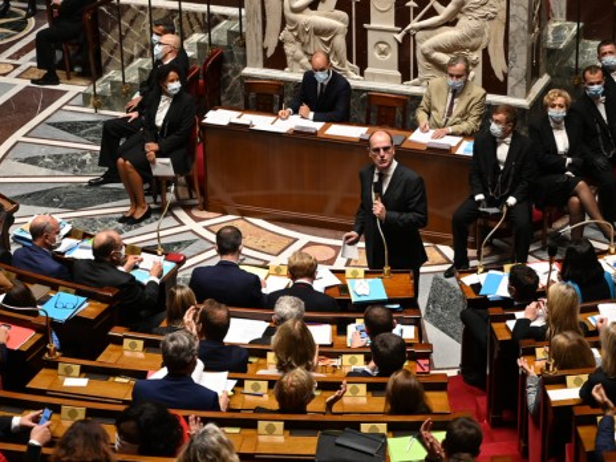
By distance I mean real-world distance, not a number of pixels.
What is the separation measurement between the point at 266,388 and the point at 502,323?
2.12 meters

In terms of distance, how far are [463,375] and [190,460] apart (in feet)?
21.4

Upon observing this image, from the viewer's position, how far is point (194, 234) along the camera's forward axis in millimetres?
22258

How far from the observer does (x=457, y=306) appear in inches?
770

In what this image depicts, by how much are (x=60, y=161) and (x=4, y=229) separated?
17.2ft

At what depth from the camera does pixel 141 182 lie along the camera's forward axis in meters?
22.6

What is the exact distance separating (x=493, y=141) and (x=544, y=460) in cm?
614

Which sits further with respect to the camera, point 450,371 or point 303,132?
point 303,132

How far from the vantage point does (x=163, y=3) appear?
26.6m

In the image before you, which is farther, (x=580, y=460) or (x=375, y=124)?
(x=375, y=124)

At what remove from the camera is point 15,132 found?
26458mm

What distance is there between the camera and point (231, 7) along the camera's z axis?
86.8 feet

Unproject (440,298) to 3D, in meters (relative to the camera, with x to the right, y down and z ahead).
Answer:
(0.96, 0.49, 19.76)

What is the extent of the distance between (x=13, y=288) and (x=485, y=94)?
637 centimetres

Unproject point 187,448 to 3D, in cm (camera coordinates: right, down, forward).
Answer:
(-48, 87, 1096)

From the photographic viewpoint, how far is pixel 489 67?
73.2ft

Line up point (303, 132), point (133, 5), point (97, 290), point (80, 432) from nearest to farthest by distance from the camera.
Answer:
point (80, 432) → point (97, 290) → point (303, 132) → point (133, 5)

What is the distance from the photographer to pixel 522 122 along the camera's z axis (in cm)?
2252

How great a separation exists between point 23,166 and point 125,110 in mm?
2285

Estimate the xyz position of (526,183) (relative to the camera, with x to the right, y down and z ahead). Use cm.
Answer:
(159, -34, 1988)

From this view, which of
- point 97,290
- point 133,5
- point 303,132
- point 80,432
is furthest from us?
point 133,5

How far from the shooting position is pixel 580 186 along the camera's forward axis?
20474 mm

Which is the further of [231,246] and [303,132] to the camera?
[303,132]
